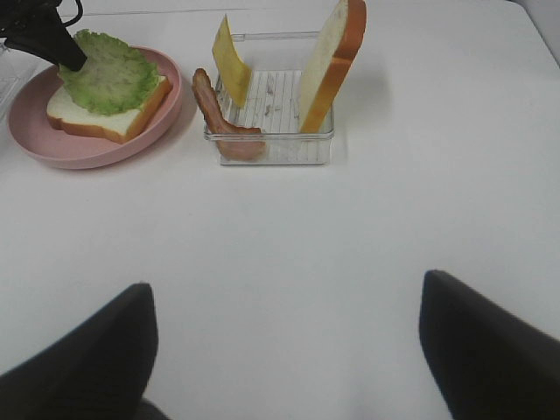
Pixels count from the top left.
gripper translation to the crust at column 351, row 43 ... 7 cm right; 6 cm up; 33 cm forward
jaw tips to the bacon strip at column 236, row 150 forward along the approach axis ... 35 cm
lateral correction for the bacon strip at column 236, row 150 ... 4 cm left
